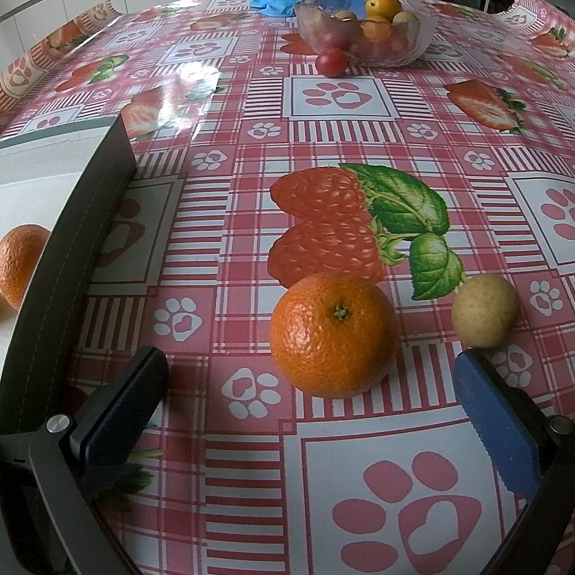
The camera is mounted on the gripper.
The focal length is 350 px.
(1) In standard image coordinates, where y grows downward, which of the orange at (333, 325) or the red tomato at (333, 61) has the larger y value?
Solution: the orange
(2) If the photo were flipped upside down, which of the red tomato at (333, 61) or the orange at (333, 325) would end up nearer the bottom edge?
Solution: the red tomato
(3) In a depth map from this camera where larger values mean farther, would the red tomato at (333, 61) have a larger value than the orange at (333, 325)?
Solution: yes
